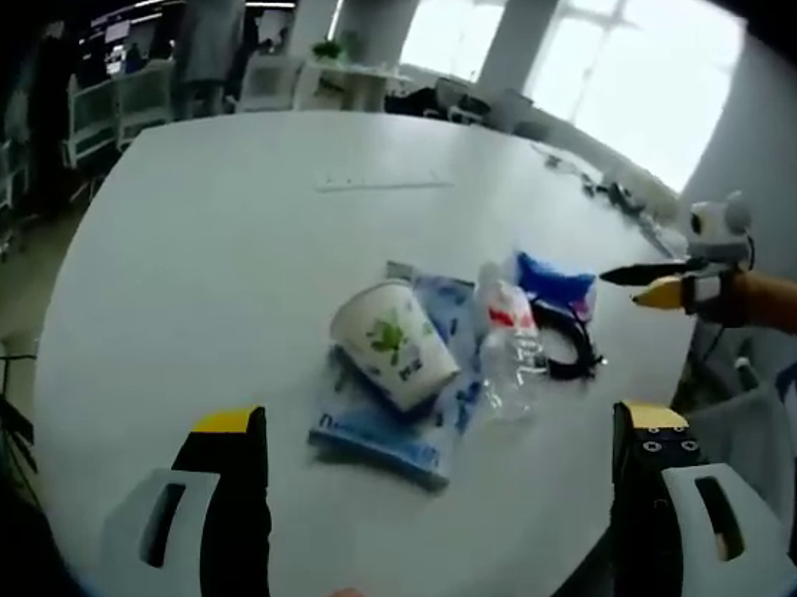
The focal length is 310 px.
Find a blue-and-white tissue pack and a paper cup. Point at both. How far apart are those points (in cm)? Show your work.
Blue-and-white tissue pack: pixel (354, 422), depth ≈ 20.0 cm
Paper cup: pixel (383, 328), depth ≈ 20.1 cm
Offset in the image plane ≈ 7.4 cm
Depth offset = 20.1 - 20.0 = 0.1 cm
Total distance = √(offset in the image plane² + depth offset²) = √(7.4² + 0.1²) = 7.4 cm
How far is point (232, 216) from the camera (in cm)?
34.8
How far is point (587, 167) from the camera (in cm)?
156.3
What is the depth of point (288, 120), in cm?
72.7
